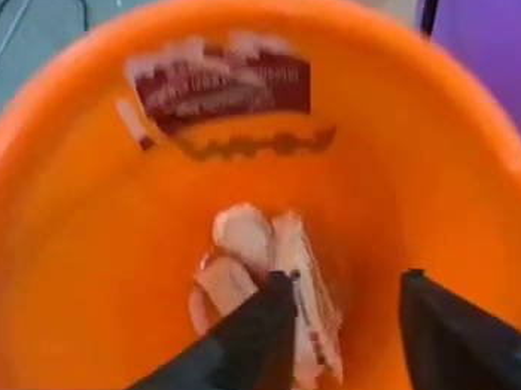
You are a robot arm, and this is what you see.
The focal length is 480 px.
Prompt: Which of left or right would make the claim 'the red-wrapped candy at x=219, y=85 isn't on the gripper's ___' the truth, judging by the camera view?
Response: Right.

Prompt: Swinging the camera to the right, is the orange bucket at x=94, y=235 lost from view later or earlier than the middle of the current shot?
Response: Earlier.

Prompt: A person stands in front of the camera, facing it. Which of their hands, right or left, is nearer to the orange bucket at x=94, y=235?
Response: Right.

